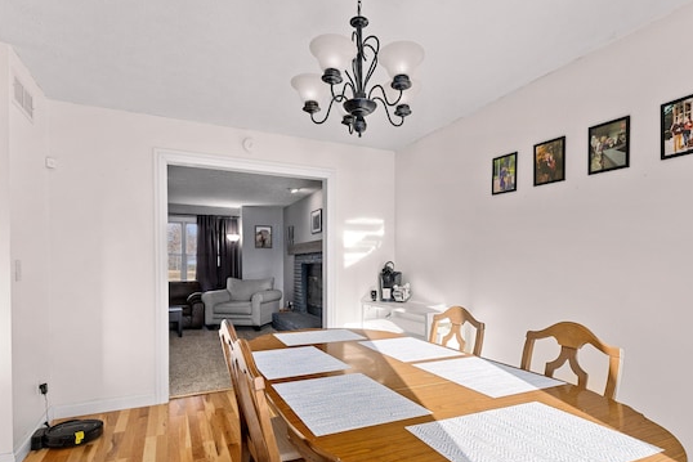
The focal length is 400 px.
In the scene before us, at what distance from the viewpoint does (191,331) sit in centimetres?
631

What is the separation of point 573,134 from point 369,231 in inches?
87.7

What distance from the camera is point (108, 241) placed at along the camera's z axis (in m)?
3.20

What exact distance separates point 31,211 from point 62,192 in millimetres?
465

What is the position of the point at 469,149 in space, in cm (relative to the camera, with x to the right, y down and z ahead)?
(103, -67, 336)

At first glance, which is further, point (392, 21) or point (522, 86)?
point (522, 86)

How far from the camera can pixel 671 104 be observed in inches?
77.3

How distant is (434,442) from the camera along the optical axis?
0.95 meters

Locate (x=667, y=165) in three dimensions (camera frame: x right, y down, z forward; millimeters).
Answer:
(1581, -321, 1972)

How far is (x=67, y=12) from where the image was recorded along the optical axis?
6.67ft

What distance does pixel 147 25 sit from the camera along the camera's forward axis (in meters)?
2.14

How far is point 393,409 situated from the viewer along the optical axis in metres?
1.16

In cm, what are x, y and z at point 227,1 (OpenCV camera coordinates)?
(-56, -108, 195)

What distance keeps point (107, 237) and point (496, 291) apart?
3.04 meters

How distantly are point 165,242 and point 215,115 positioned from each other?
114cm

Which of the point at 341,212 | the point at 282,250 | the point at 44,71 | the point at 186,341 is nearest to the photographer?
the point at 44,71

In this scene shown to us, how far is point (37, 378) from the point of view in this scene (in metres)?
2.71

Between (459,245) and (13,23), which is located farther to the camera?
(459,245)

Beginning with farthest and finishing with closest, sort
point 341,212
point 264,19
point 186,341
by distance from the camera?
point 186,341, point 341,212, point 264,19

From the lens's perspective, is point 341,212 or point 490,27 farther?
point 341,212

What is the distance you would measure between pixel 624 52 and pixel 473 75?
2.71ft

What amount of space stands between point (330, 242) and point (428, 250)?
3.22 feet

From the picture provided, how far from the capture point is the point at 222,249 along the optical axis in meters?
8.88
